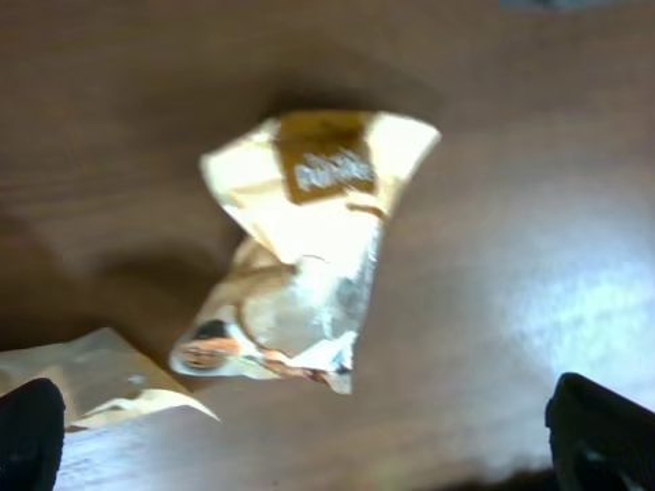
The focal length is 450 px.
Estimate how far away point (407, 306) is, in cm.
34.5
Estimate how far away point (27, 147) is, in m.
0.289
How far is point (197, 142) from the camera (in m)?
0.300
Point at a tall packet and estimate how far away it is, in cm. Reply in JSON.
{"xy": [307, 177], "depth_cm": 26.3}
